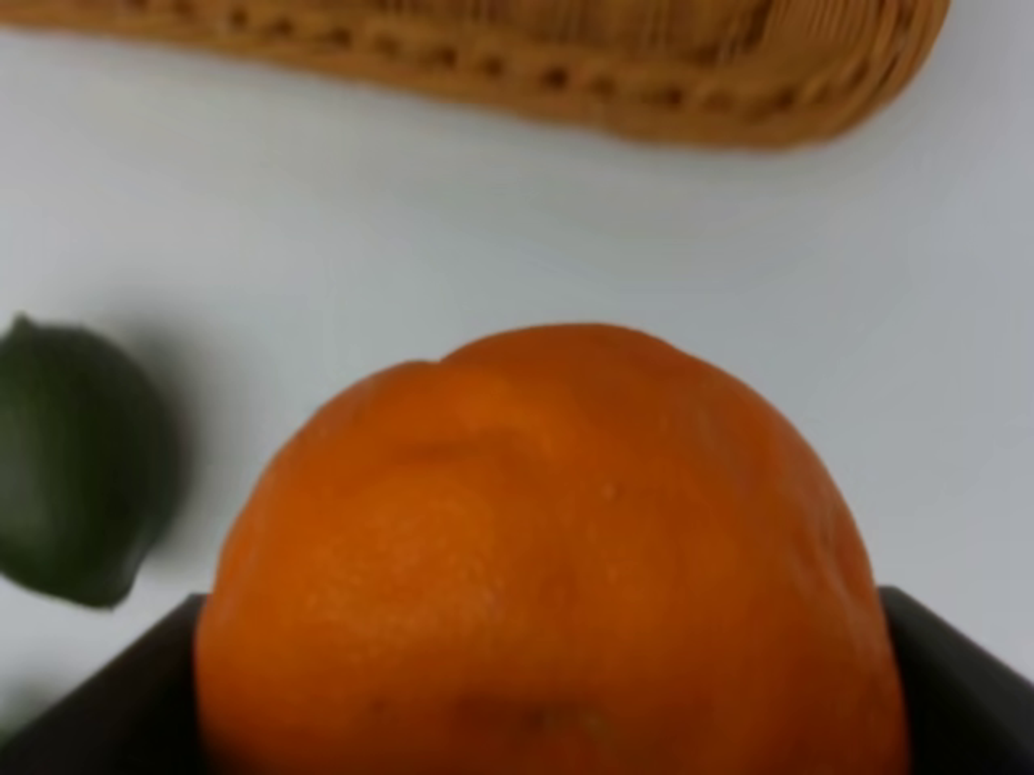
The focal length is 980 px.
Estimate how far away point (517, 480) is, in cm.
8.8
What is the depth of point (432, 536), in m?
0.085
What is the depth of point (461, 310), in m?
0.294
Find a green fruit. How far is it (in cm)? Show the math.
Location: (88, 431)
Opposite edges: (90, 333), (90, 604)
Apparent size = 604 - 333 = 271 px
Physical size ≈ 7.5 cm
Distance from the camera = focal length * physical size / apparent size = 980 * 7.5 / 271 = 27.1 cm
